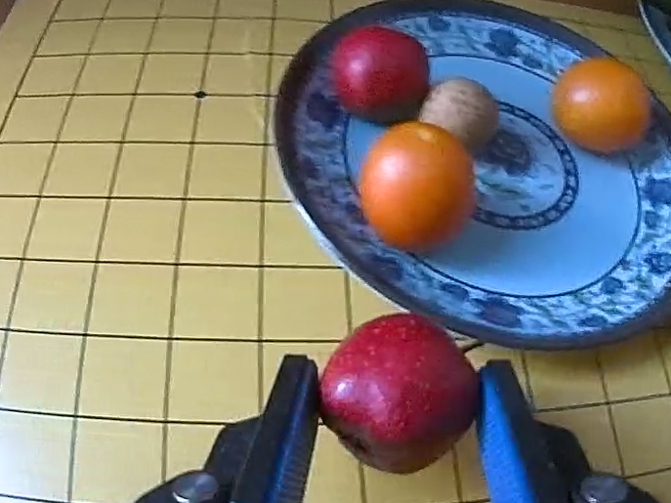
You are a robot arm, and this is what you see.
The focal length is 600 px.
To keep a napkin apart from the blue-patterned plate at (575,247), which side of the photo, left or right, should it be placed on?
left
Would tapping the blue-patterned plate at (575,247) from the left move it closer to the middle of the image?
no
